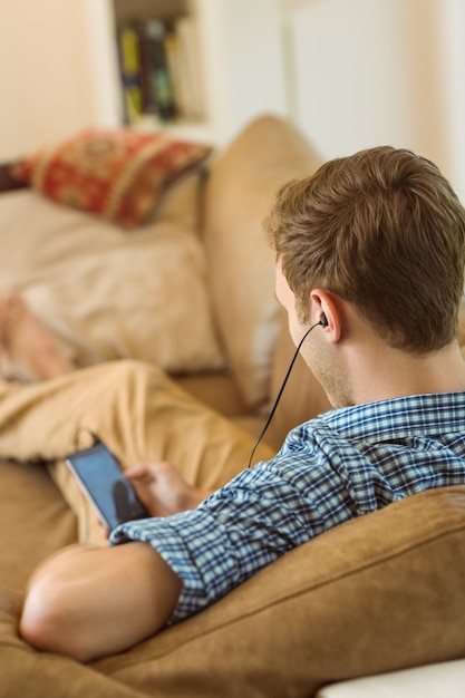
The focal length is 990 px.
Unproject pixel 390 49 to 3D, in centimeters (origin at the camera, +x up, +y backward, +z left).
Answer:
(64, -213, -34)

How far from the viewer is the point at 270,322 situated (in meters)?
1.96

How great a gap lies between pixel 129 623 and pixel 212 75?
7.38 ft

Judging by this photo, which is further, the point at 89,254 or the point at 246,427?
the point at 89,254

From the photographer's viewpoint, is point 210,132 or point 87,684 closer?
point 87,684

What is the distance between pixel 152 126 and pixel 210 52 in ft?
1.39

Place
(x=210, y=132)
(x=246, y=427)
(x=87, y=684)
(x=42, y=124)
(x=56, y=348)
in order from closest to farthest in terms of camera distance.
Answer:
(x=87, y=684)
(x=246, y=427)
(x=56, y=348)
(x=210, y=132)
(x=42, y=124)

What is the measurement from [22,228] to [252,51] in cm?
79

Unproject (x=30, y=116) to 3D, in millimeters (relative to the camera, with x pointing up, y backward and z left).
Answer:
(831, -3547, 722)

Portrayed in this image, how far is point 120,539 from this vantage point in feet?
3.02

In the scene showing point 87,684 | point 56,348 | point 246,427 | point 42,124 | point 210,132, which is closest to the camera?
point 87,684

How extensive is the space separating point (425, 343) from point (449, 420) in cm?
8

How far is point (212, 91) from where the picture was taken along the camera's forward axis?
289 centimetres

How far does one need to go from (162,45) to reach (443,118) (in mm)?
1395

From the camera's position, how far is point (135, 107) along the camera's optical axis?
10.7ft

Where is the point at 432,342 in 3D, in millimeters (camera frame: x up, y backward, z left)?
(6, -962, -194)

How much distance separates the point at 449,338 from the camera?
3.20 feet

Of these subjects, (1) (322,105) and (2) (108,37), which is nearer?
(1) (322,105)

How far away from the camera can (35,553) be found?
4.94 feet

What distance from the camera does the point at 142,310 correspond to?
2.33 metres

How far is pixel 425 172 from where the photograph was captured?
0.94m

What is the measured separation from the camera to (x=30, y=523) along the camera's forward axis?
1.63 meters

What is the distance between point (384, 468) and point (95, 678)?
0.33 metres
